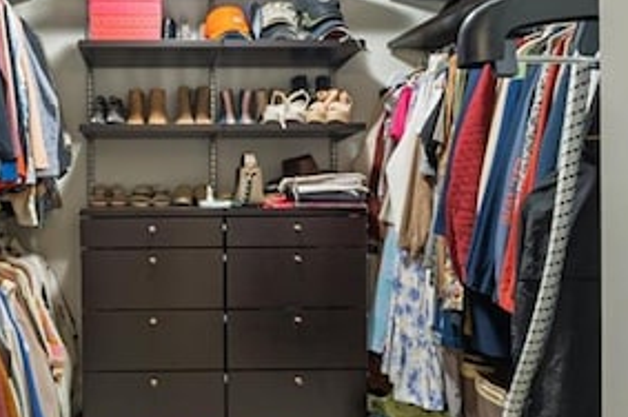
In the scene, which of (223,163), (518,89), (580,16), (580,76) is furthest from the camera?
(223,163)

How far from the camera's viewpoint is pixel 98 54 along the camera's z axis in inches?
85.0

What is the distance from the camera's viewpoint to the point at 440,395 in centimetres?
216

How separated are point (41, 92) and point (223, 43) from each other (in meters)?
0.79

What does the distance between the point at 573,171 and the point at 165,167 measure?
1.99 m

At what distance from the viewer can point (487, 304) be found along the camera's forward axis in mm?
1661

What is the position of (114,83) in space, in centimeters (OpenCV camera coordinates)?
(-94, -59, 235)

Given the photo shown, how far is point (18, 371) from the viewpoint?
160 centimetres

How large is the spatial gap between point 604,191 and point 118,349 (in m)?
1.89

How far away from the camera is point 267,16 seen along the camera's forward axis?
2.28m

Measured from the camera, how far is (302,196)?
2.34 m

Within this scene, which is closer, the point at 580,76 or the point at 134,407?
the point at 580,76

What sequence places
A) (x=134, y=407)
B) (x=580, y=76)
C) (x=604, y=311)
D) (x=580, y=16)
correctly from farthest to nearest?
(x=134, y=407) > (x=580, y=16) > (x=580, y=76) > (x=604, y=311)

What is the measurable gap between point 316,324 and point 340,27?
123 cm

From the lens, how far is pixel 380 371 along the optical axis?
2.49m

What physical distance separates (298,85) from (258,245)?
780 mm

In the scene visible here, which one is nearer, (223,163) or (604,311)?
(604,311)

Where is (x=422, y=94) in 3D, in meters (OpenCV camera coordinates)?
(0.36, -0.44, 2.17)

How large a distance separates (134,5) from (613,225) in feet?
6.49

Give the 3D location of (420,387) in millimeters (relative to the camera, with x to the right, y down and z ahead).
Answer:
(331, 628, 2154)

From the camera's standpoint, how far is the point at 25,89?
4.90ft

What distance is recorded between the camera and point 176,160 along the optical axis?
2.47 metres

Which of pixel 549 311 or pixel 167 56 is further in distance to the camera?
pixel 167 56
